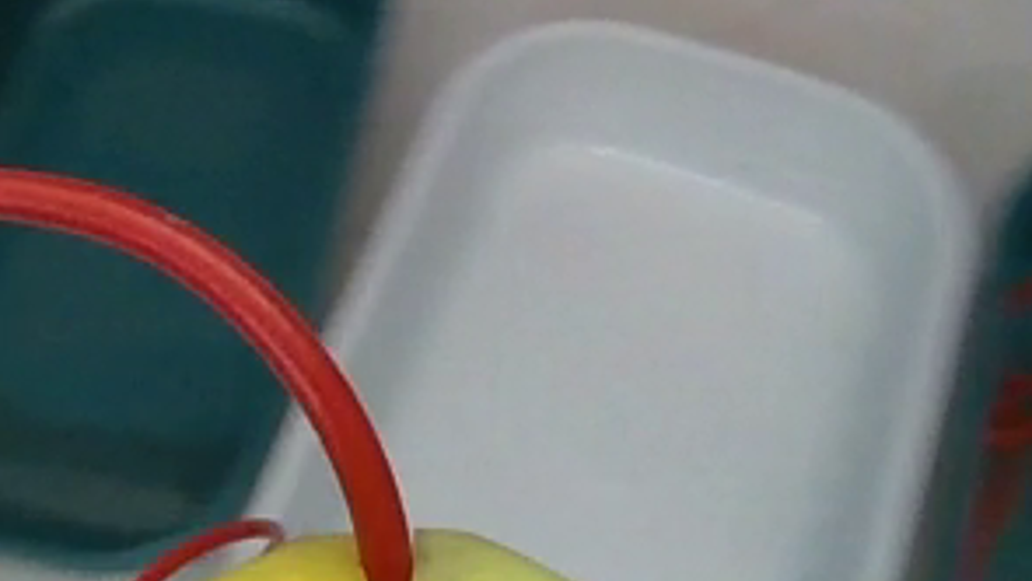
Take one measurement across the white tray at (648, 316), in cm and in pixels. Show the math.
Physical size ≈ 17.3 cm
Opposite edges: (389, 202), (932, 437)
Apparent size = √((932 - 389)² + (437 - 202)²) = 592 px
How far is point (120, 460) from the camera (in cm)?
45.3
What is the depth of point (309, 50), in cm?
52.2
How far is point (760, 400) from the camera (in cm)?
44.6
